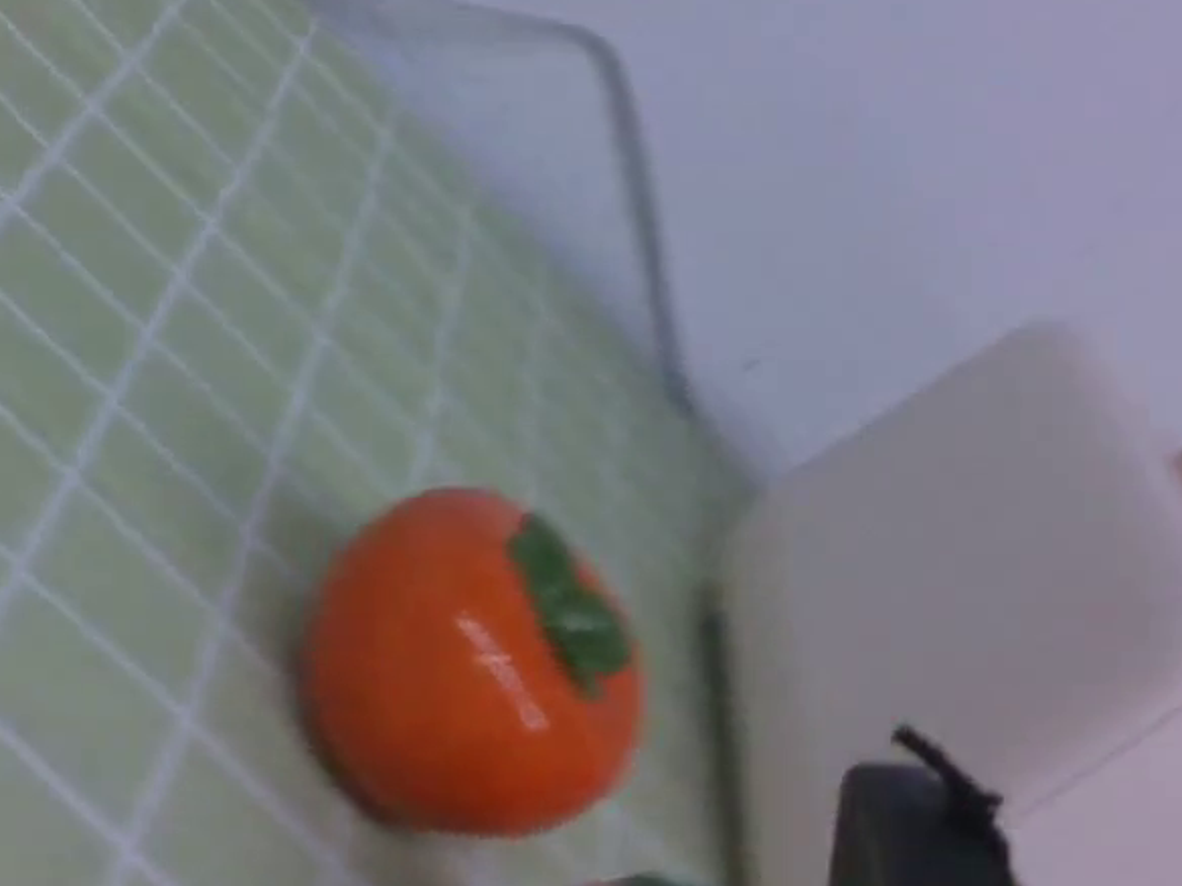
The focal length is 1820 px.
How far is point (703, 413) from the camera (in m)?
0.824
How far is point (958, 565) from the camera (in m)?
0.582
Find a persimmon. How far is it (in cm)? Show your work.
Position in the image: (462, 658)
Edge pixels: (367, 526), (562, 819)
Apparent size = √((562 − 367)² + (819 − 526)²) = 352 px
Real size ≈ 7.6 cm
Depth = focal length × real size ÷ apparent size = 1820 × 7.6 ÷ 352 = 39.3 cm
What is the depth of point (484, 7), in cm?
74.2
